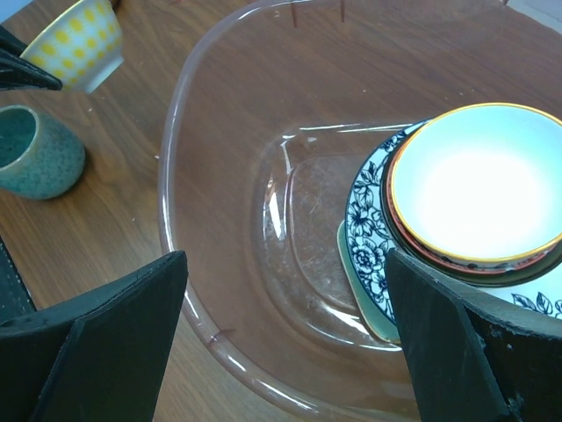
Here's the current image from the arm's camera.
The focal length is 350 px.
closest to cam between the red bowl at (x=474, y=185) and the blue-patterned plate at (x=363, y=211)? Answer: The red bowl is nearer.
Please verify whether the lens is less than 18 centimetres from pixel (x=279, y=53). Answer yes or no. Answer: No.
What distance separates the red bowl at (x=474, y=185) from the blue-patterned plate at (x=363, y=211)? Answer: Best guess: 9.4 centimetres.
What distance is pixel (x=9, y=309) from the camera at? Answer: The camera is 41.4 centimetres from pixel (x=9, y=309).
